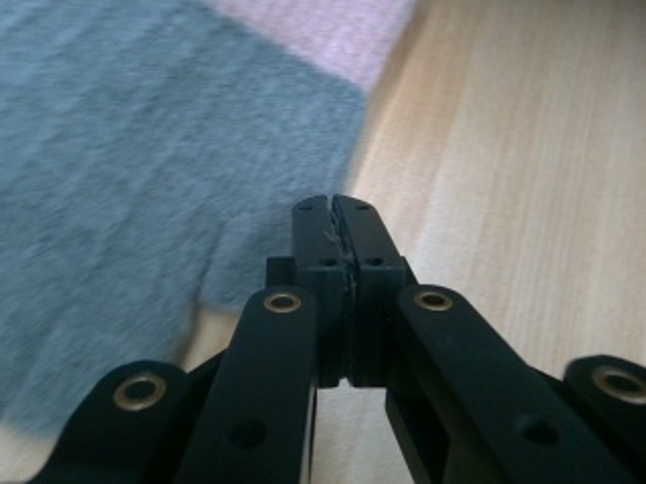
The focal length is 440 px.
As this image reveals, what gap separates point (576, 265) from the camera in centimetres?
13.8

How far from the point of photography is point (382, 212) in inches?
4.88

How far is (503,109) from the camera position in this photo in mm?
145

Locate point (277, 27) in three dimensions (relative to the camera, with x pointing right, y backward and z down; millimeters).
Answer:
(-14, -129, -64)

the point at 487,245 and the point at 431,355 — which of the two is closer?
the point at 431,355

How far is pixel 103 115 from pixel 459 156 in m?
0.101

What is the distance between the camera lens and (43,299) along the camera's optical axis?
0.095 metres

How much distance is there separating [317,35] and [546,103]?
0.264 feet

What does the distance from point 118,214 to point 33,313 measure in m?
0.029

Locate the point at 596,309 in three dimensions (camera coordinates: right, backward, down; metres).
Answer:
(0.083, -0.136, 0.020)

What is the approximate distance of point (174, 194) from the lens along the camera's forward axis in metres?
0.109

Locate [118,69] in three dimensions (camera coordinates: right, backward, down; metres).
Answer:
(-0.054, -0.113, -0.046)

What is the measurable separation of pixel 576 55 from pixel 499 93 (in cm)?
4.0

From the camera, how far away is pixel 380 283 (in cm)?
8.1

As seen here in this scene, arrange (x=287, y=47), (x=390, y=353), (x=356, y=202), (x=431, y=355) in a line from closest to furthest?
(x=431, y=355) → (x=390, y=353) → (x=356, y=202) → (x=287, y=47)

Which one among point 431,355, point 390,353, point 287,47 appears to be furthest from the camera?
point 287,47

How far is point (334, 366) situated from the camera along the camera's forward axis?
85 millimetres

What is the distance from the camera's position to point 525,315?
0.129m

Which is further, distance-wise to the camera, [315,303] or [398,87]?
[398,87]

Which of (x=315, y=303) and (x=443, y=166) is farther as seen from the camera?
(x=443, y=166)

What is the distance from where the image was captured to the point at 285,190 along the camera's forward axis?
0.118 meters

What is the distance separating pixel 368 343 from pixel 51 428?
70mm

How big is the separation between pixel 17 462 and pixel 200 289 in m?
0.051
